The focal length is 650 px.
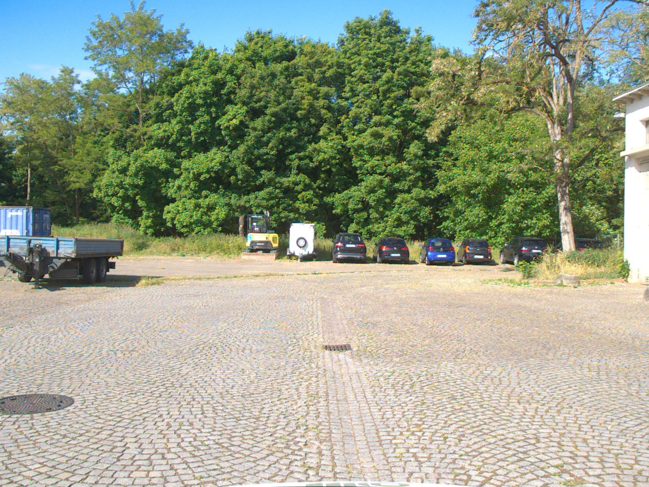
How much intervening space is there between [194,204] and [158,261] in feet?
41.9

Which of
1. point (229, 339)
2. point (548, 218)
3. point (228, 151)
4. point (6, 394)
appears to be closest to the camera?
point (6, 394)

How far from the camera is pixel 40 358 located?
8.40 metres

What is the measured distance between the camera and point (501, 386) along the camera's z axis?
7029 millimetres

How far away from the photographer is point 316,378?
7664mm

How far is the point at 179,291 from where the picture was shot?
18499 millimetres

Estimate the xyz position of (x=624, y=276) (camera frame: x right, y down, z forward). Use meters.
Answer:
(9.49, 1.00, 20.74)

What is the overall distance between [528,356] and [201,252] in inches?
1360

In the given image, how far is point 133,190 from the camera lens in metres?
47.7

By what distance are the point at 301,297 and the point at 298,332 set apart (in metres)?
6.24

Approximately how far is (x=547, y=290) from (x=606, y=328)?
24.1 feet

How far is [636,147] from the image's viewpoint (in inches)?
771

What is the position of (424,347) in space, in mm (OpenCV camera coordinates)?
(1468, 1455, 9669)

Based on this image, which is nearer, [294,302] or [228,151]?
[294,302]

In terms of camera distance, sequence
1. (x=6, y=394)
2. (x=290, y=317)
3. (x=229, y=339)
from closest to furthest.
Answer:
(x=6, y=394), (x=229, y=339), (x=290, y=317)

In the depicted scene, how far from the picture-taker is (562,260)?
23.8 metres

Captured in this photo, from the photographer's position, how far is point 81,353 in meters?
8.75

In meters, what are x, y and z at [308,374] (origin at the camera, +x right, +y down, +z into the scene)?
(-0.19, 1.48, 7.79)

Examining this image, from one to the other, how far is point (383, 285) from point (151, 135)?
32630 millimetres

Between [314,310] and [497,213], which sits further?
[497,213]

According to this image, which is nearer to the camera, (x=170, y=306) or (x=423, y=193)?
(x=170, y=306)

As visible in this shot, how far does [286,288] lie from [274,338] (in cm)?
935

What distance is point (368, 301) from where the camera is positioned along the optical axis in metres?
16.4
